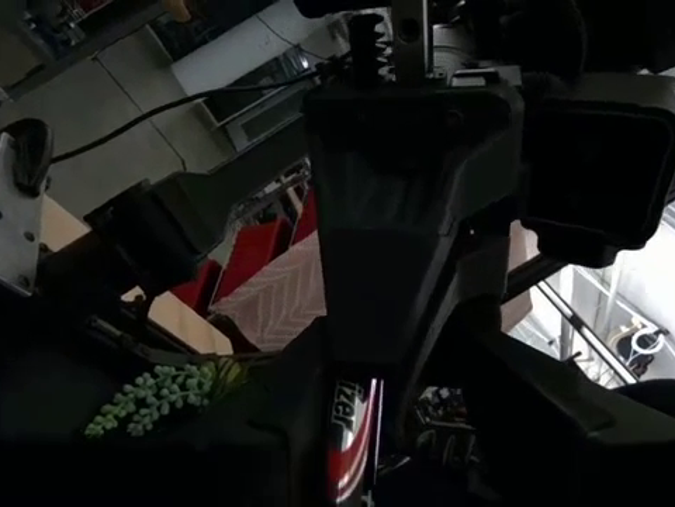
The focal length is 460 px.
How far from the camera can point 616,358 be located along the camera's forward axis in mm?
3338

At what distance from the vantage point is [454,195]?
113mm

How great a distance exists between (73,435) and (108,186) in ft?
8.07

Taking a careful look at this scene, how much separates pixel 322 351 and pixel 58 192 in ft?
7.75

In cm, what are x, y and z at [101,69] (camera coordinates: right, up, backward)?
(-185.2, 144.5, -364.8)

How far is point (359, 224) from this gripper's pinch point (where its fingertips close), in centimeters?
2.9

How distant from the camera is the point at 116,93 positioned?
11.983ft

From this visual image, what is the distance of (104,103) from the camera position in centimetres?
329.9

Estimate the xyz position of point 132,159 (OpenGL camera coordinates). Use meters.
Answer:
(-1.354, 0.620, -3.070)

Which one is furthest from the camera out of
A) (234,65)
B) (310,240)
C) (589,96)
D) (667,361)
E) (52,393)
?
(234,65)

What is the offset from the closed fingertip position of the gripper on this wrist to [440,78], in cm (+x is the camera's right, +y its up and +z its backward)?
(1.4, 6.8, -1.5)

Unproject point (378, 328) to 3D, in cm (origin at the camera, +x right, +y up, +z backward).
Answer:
(0.9, -1.6, -9.8)

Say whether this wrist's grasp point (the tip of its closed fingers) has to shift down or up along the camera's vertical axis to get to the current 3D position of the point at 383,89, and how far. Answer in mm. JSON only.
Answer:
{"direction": "up", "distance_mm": 66}

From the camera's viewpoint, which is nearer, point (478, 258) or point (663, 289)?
point (478, 258)

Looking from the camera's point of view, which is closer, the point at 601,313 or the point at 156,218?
the point at 156,218

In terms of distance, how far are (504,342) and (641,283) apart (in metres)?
3.72

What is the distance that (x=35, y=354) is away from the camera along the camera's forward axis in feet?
1.18

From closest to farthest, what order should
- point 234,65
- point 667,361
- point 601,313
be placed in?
point 667,361 → point 601,313 → point 234,65

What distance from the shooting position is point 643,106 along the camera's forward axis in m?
0.14

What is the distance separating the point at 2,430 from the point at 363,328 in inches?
12.27

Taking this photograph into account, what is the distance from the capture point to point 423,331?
10.5 cm

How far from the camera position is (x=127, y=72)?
385.6 cm

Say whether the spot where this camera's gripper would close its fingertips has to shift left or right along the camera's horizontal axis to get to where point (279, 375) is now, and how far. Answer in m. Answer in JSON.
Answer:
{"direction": "left", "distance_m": 0.024}

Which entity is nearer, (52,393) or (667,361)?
(52,393)

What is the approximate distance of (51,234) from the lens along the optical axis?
46.5 cm

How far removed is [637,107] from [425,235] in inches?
3.60

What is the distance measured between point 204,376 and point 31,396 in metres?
0.14
